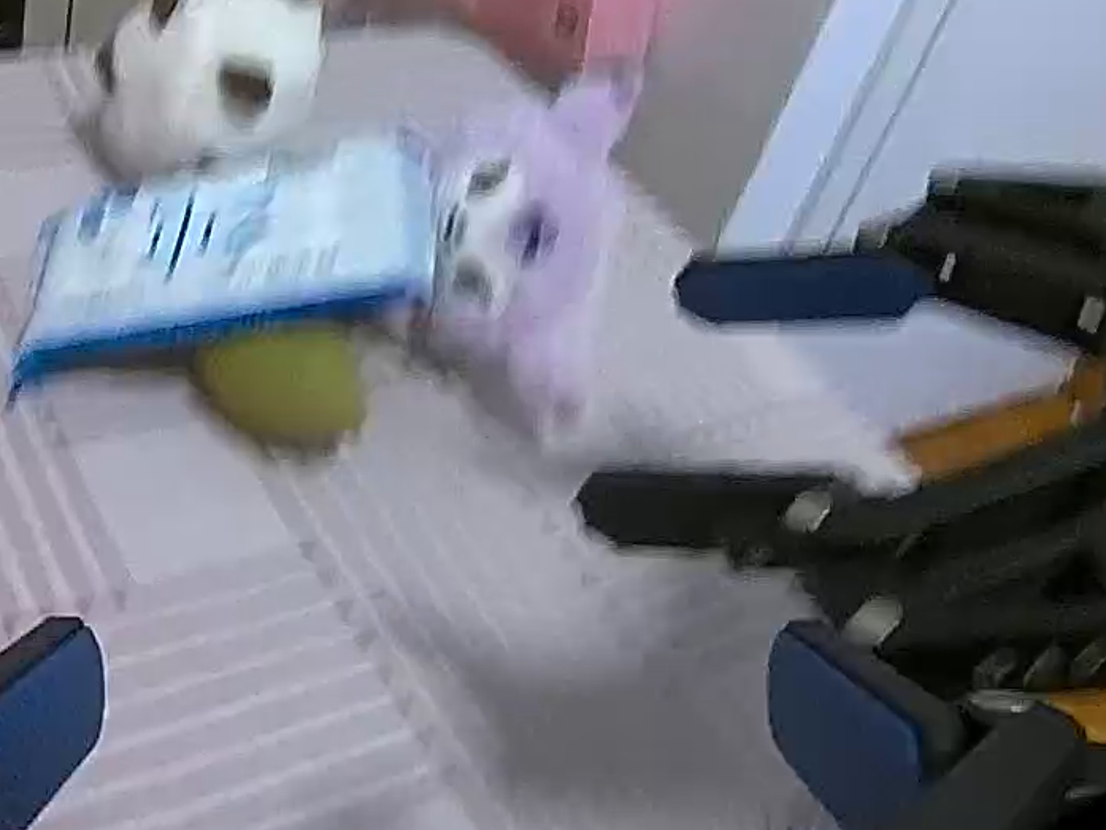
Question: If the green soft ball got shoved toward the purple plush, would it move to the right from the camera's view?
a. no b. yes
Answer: b

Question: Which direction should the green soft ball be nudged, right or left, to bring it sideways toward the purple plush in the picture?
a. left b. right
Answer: b

